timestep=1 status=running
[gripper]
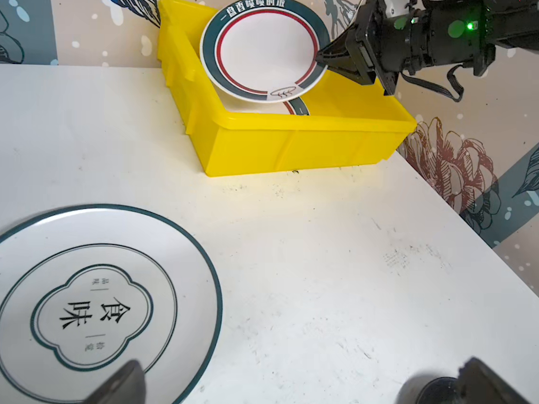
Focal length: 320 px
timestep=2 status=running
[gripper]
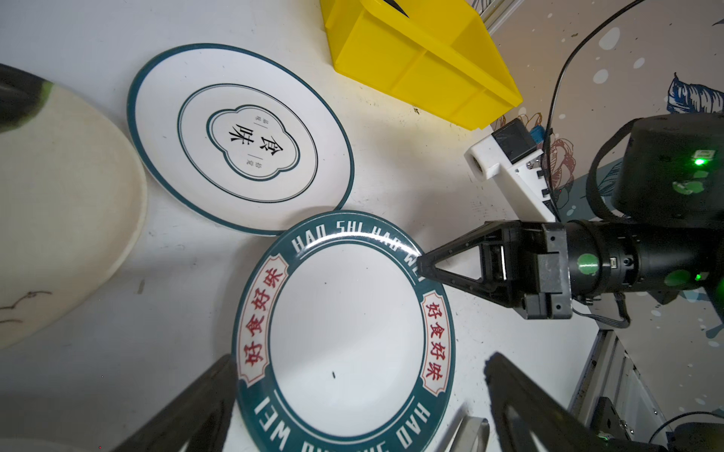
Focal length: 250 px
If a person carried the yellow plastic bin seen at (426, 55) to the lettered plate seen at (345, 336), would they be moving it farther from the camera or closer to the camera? closer
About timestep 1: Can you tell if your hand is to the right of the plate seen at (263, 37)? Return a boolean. true
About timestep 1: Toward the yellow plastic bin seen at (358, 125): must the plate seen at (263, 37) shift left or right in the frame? right
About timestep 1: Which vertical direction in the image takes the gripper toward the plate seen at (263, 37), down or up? up
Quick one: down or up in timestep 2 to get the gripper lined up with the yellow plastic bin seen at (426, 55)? up
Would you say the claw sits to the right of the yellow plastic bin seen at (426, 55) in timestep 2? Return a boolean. false
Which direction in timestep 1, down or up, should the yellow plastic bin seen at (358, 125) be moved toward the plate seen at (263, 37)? up
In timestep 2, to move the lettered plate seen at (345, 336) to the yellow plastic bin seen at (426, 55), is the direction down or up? up
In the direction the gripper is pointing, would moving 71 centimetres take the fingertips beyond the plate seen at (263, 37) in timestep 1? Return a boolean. true
